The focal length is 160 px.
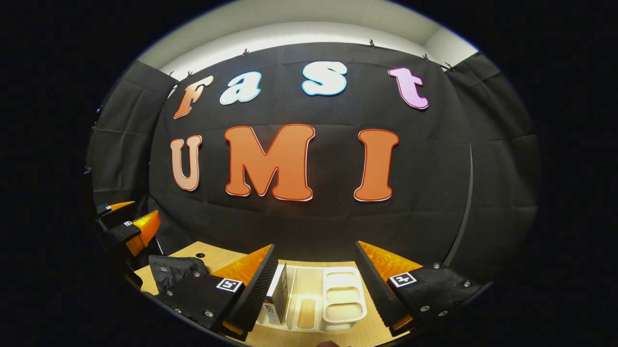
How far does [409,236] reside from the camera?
57.6 centimetres

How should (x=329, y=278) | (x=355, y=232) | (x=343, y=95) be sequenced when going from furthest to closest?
1. (x=355, y=232)
2. (x=343, y=95)
3. (x=329, y=278)

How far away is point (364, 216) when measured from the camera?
22.46 inches

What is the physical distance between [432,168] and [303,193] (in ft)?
1.86

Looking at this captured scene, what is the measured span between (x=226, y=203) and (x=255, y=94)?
0.55 metres

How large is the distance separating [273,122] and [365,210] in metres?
0.52

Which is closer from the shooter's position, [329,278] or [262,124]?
[329,278]

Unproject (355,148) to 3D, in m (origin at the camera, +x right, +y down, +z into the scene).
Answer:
(0.162, -0.118, 0.520)

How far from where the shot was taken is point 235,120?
21.38 inches

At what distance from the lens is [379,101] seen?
492 millimetres

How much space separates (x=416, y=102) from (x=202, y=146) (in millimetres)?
971

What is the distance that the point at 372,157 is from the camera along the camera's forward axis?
0.52 m

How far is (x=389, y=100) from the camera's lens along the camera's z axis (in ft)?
1.60

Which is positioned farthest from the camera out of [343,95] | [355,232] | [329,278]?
[355,232]

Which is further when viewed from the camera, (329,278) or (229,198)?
(229,198)

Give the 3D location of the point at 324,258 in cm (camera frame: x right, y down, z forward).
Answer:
(6.9, 43.0, 64.1)

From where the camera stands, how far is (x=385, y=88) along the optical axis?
48.6 centimetres

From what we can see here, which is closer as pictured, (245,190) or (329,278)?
(329,278)

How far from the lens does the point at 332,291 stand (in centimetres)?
28.1

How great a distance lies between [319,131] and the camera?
518mm

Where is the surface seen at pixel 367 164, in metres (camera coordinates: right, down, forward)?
(0.208, -0.054, 0.526)

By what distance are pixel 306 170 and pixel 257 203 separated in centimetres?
24.8

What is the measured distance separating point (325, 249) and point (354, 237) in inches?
5.74
